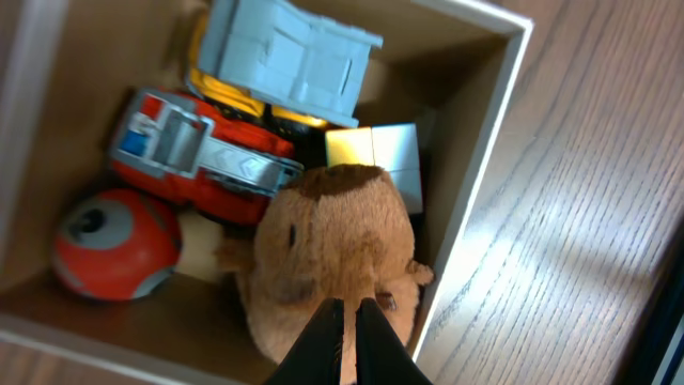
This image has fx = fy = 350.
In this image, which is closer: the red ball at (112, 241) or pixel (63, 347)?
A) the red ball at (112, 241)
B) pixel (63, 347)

B)

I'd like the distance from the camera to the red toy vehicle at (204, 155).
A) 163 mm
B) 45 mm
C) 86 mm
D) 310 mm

A)

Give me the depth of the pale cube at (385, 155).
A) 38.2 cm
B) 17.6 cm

B)

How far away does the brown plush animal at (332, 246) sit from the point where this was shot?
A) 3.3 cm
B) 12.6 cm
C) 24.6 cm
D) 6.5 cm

B)

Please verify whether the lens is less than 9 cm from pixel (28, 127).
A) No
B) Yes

A)

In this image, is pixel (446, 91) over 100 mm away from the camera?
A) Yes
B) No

A)

